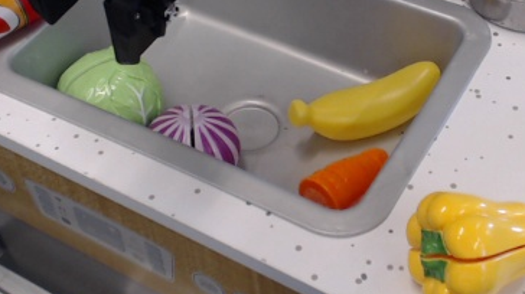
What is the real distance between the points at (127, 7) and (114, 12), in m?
0.009
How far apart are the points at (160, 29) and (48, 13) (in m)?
0.06
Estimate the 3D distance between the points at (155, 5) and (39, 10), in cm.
7.9
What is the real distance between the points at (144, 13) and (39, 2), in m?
0.07
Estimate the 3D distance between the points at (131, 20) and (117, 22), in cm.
0.9
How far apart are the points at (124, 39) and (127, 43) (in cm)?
0.3
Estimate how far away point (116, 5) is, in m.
0.38
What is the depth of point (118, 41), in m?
0.40
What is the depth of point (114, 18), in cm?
38.3
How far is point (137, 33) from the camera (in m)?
0.39
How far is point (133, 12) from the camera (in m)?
0.38
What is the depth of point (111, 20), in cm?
38.7
